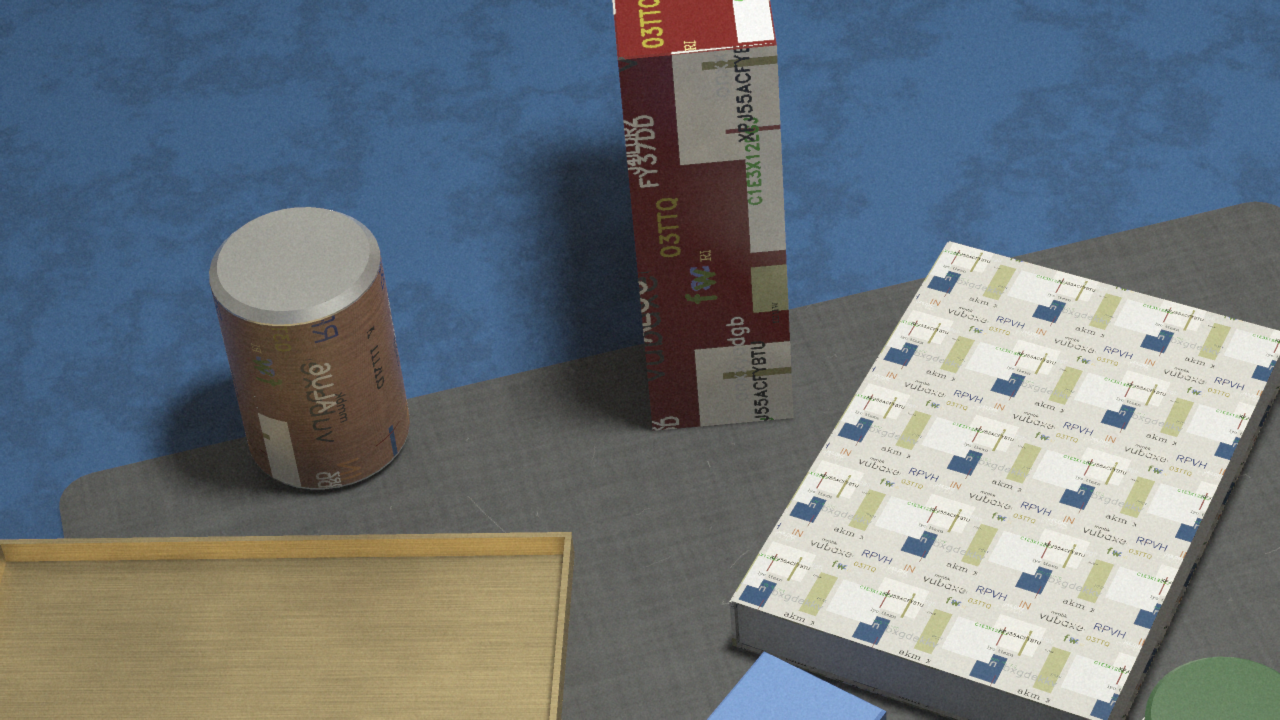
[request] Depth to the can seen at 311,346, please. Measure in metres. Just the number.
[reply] 1.21
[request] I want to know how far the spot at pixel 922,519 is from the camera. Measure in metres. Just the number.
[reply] 1.20
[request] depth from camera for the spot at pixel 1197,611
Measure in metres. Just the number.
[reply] 1.19
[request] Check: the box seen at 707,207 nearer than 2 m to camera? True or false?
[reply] True
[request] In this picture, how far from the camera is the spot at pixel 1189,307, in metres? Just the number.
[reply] 1.28
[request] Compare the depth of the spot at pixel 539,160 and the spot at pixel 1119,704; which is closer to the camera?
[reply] spot at pixel 1119,704
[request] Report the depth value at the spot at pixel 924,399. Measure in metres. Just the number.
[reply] 1.25
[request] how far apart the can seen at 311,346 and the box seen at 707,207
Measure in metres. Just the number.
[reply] 0.18
